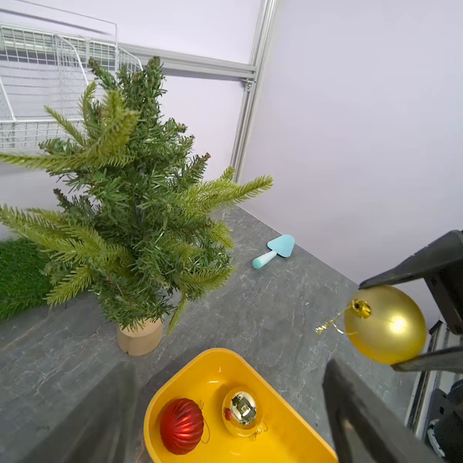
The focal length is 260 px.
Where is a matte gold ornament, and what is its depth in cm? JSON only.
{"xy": [384, 323], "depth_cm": 17.9}
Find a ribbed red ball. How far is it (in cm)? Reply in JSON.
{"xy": [181, 425], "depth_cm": 32.5}
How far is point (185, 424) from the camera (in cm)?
32.7
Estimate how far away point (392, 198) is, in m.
0.636
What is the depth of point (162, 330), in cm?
48.0
